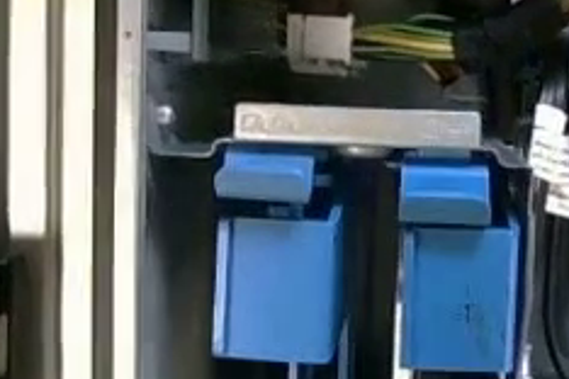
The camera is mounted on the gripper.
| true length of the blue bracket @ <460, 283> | 1.5 inches |
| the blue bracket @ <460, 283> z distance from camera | 6.8 inches |
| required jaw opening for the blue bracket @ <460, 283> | 0.9 inches |
